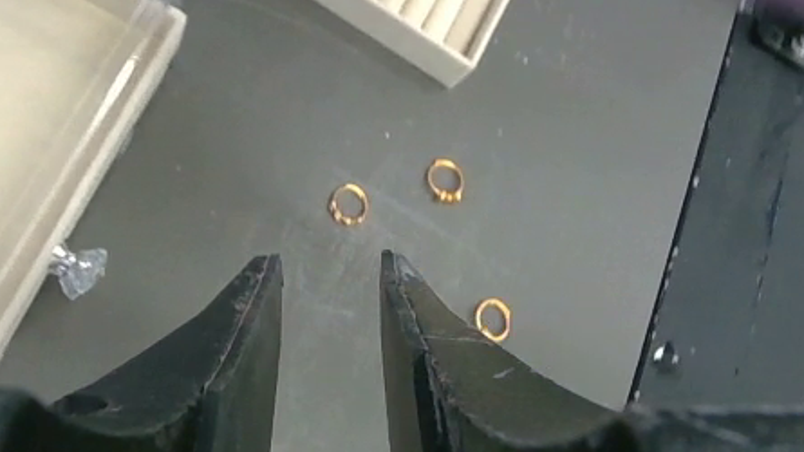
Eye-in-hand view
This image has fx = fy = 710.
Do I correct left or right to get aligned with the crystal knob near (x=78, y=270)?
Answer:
left
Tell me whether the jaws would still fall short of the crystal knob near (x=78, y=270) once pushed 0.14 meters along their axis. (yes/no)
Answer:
no
